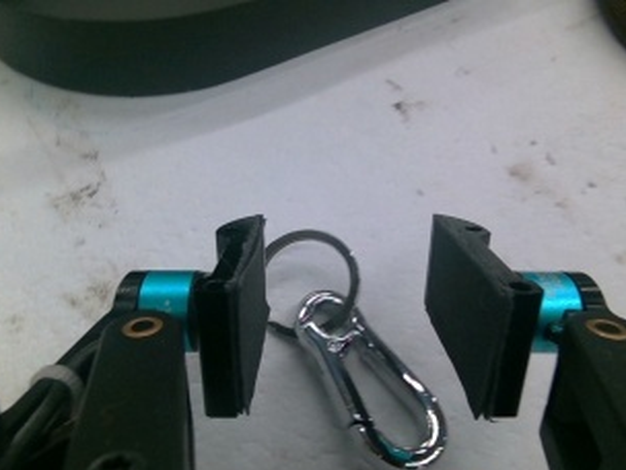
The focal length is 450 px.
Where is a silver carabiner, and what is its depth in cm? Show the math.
Position in the image: (398, 458)
Edge pixels: (307, 297), (429, 465)
Apparent span = sqrt((429 - 307)^2 + (465 - 297)^2) = 208 px
True span ≈ 5.0 cm
Distance = focal length * true span / apparent span = 450 * 5.0 / 208 = 10.8 cm
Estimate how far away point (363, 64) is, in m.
0.192
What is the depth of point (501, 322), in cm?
7.4
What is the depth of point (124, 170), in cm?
15.0
